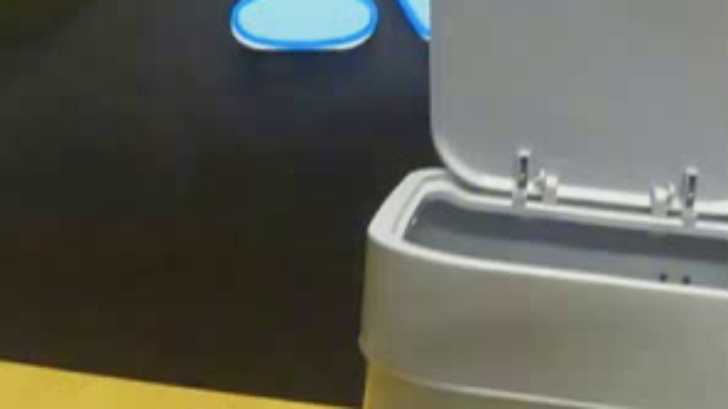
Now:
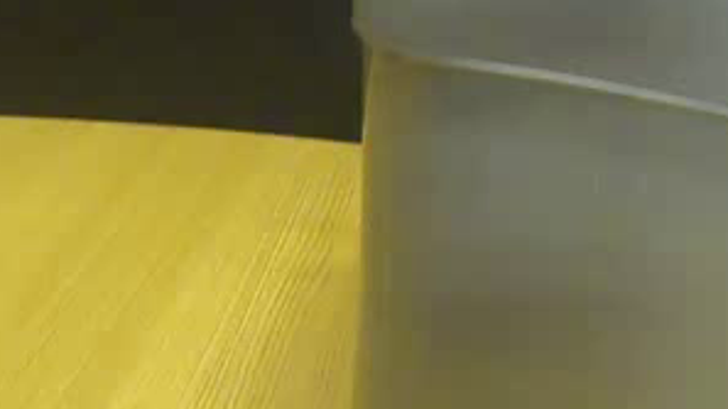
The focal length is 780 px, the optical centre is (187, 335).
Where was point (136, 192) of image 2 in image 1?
out of view
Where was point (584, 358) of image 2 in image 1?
out of view
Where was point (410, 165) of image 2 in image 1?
out of view
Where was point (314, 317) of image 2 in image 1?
out of view
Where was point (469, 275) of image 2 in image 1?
out of view
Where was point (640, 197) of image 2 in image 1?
out of view
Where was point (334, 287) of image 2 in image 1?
out of view
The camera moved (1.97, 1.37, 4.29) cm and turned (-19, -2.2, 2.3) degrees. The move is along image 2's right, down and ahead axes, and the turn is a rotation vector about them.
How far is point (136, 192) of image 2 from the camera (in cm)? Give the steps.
In image 1: out of view, so can't triangulate
Depth ~ 58.7 cm
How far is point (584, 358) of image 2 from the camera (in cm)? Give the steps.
In image 1: out of view, so can't triangulate
Depth ~ 21.8 cm
